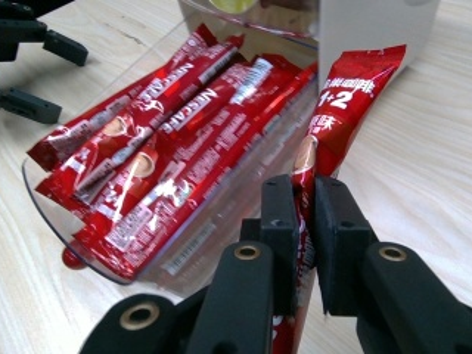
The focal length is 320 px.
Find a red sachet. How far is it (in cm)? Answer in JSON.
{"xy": [53, 149], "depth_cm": 19.0}
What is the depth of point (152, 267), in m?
0.15
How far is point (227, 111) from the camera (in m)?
0.18
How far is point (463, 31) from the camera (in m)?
0.32
